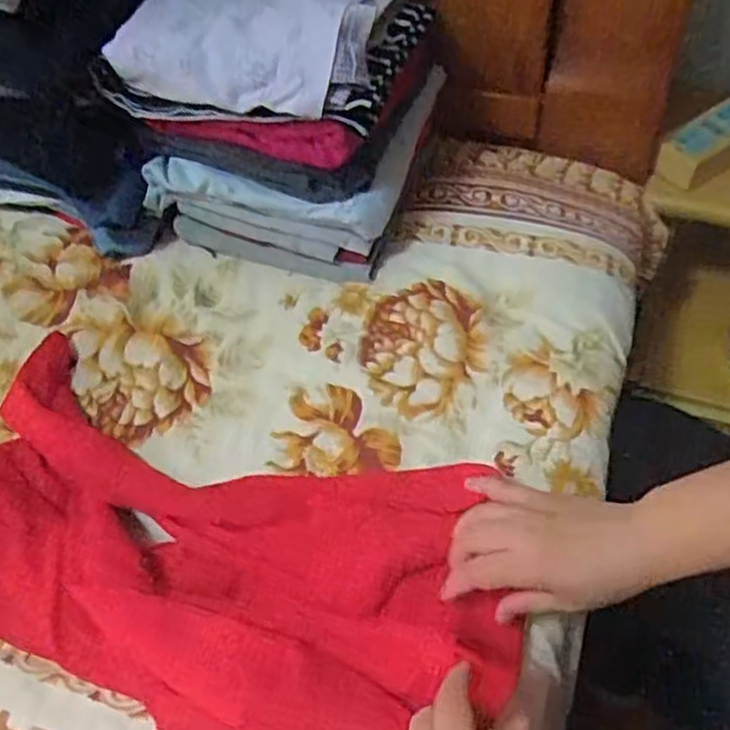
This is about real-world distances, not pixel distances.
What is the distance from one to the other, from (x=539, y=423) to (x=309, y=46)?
1.137 ft

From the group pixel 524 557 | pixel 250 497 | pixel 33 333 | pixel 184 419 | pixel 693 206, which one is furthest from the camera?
pixel 693 206

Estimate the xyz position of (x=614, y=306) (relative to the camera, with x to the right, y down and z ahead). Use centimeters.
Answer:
(22.3, -5.2, 66.4)

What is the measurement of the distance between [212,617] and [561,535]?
0.230 meters

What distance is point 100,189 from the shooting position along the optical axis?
2.386 feet

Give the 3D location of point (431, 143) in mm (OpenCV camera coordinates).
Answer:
(71, -238, 793)

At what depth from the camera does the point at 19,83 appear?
2.202 ft

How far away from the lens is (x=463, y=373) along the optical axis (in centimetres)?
63.6

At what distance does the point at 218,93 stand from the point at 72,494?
13.40 inches

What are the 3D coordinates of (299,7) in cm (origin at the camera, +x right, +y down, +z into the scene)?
(-5.1, -27.6, 56.9)

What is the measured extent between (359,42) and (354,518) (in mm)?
364

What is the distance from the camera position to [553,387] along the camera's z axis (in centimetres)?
61.7

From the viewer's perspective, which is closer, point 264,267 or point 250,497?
point 250,497

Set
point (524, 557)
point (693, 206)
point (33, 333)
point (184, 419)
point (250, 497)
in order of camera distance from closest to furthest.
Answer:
point (524, 557) < point (250, 497) < point (184, 419) < point (33, 333) < point (693, 206)

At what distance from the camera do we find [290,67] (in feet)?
1.877

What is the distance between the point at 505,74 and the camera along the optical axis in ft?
2.534

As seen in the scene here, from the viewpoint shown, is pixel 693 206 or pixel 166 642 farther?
pixel 693 206

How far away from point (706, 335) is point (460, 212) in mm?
384

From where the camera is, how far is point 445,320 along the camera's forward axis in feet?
2.171

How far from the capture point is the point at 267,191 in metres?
0.682

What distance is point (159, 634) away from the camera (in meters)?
0.475

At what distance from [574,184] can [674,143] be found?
5.56 inches

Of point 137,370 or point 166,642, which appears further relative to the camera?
point 137,370
